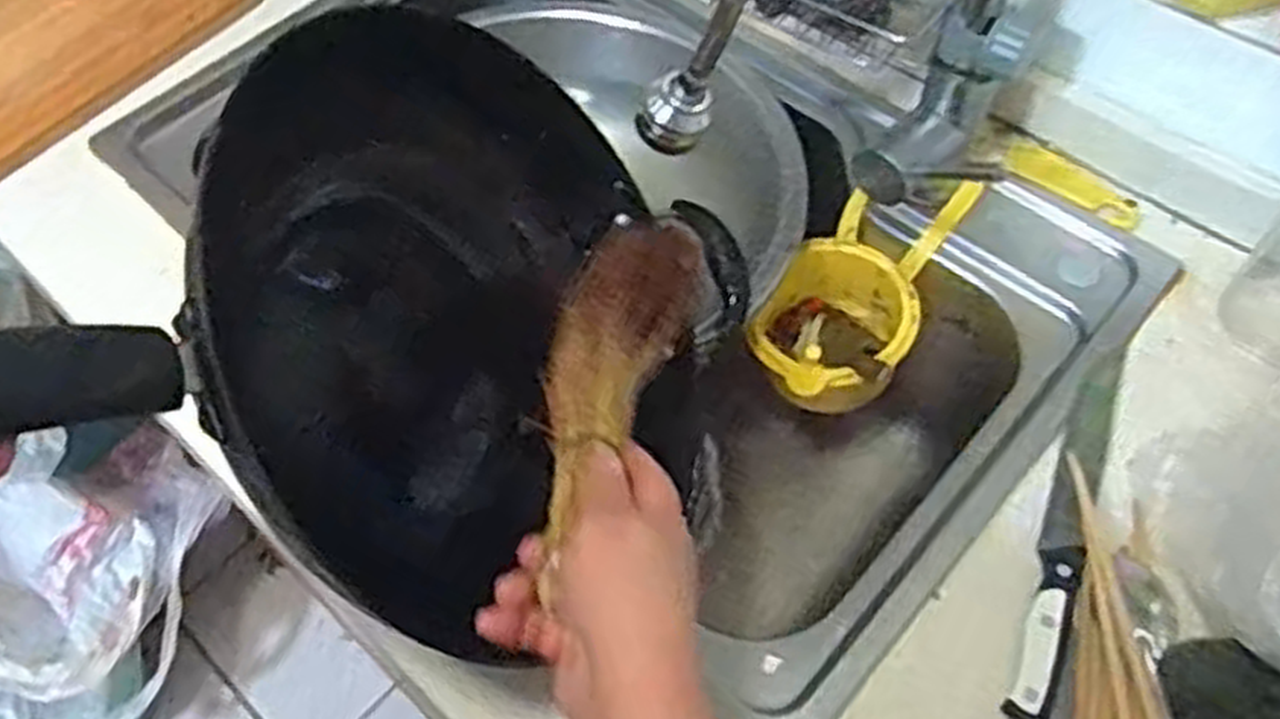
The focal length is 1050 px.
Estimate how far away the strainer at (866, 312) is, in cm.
77.4
